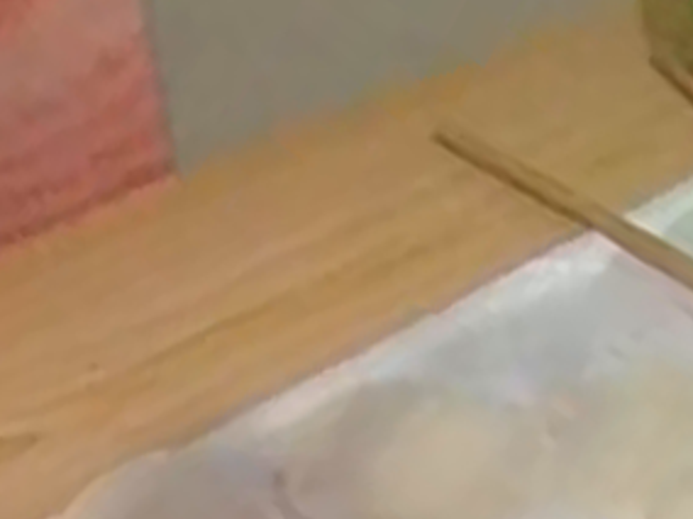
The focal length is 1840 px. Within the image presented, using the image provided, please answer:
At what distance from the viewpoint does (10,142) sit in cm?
68.1

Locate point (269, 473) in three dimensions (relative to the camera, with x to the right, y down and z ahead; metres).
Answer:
(-0.021, 0.058, 0.496)

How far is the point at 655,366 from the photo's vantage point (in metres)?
0.522

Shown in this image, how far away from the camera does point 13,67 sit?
666mm

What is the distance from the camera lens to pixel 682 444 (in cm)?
49.5

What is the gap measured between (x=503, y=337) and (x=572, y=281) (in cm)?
3.5

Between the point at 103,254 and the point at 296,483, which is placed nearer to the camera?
the point at 296,483

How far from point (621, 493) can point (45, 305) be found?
19.4 centimetres

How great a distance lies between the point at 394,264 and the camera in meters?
0.573

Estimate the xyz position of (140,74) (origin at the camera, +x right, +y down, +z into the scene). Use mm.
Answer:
(-76, -68, 675)

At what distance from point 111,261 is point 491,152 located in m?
0.134

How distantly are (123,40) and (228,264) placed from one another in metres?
0.125

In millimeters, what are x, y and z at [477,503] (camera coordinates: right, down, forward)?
(34, 64, 484)

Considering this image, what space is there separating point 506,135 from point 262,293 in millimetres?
119

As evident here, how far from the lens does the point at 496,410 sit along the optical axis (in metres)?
0.511

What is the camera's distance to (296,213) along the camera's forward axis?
602 millimetres

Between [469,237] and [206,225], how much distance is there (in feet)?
0.292

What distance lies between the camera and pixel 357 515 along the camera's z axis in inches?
18.95

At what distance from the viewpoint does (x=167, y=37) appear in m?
0.899
